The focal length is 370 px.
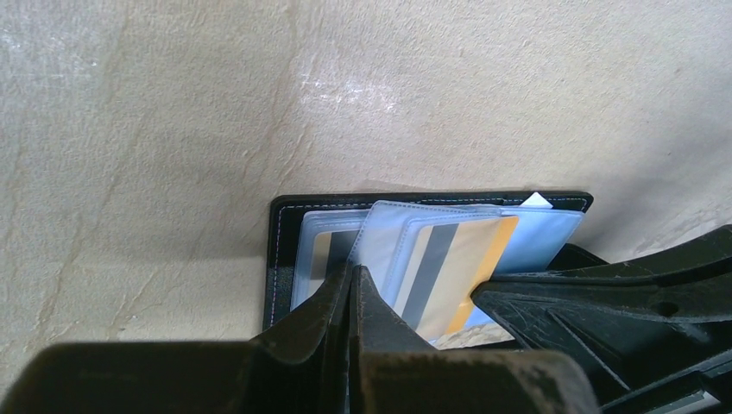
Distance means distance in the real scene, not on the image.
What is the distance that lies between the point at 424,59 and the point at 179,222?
0.094m

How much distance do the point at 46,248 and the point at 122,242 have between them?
20 millimetres

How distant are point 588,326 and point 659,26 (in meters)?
0.131

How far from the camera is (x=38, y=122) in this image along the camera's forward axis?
0.090 metres

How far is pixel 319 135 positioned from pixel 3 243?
0.096 metres

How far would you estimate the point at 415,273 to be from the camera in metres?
0.168

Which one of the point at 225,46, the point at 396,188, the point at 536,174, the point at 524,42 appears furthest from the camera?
the point at 536,174

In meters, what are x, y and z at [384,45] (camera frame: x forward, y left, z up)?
(0.106, -0.004, 0.048)

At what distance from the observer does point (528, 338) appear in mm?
191

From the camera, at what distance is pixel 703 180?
0.226 meters

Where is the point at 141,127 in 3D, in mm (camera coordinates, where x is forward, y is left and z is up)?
(98, 62, 22)

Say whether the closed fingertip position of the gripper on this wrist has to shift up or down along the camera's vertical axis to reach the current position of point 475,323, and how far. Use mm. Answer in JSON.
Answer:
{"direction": "down", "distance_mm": 45}

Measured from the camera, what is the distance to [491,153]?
149 millimetres

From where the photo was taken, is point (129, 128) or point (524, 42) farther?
point (524, 42)

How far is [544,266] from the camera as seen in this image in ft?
0.685

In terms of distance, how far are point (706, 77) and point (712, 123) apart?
0.039 m

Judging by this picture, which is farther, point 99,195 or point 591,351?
point 591,351

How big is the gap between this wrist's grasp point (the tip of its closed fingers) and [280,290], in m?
0.030

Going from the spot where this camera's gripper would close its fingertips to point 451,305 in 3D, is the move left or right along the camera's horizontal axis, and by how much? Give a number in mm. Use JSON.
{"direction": "right", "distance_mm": 51}

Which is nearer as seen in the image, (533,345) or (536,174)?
(536,174)

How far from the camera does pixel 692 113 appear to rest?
0.178m

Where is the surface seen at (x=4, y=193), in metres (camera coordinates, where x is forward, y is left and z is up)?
(0.098, 0.097, 0.004)

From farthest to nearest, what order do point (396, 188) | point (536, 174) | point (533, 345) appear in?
point (533, 345) > point (536, 174) > point (396, 188)

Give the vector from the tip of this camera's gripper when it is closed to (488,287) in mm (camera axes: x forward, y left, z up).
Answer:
(42, -68, -16)

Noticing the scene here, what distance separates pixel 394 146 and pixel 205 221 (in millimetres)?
69

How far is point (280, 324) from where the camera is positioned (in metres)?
0.085

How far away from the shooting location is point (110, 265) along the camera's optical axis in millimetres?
123
